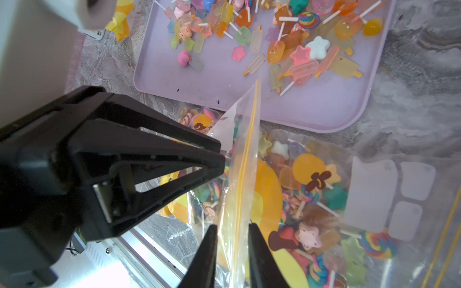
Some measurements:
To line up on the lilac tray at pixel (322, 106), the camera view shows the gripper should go up.
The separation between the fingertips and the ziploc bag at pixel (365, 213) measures four inches.
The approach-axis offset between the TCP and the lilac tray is four inches.
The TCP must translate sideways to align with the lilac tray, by four inches right.
